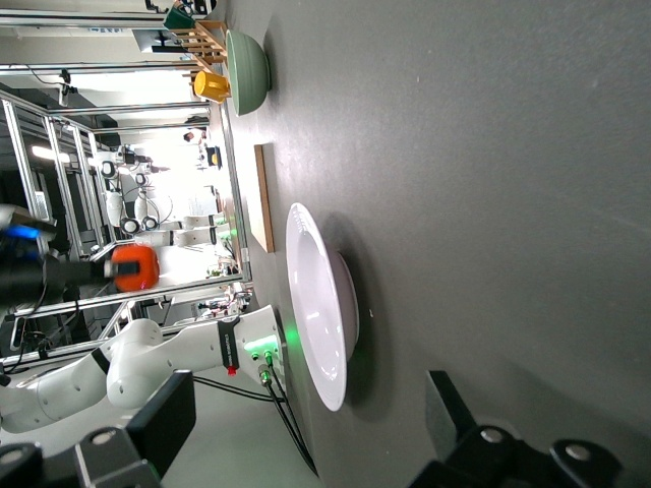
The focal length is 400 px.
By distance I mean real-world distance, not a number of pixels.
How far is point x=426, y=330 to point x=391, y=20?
19.7 centimetres
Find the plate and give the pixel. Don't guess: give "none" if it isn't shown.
x=323, y=305
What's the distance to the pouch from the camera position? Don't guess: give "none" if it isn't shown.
none
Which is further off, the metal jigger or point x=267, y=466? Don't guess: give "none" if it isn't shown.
none
